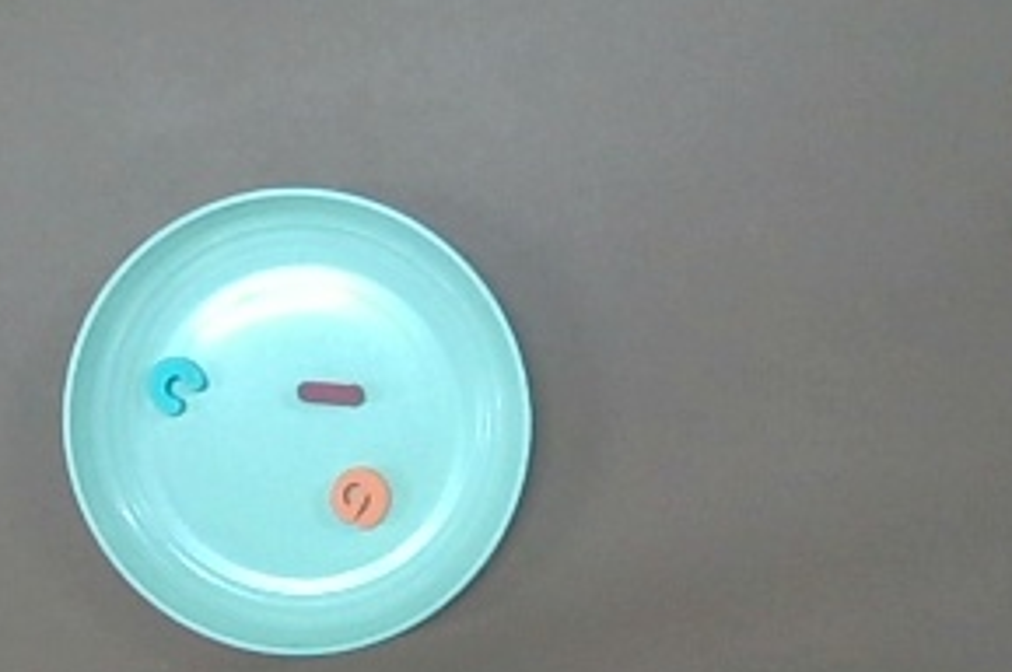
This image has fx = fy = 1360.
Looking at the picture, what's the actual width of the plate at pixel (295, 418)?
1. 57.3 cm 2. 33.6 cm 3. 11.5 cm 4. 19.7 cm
4.
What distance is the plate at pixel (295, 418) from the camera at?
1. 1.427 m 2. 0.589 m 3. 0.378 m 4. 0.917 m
2.
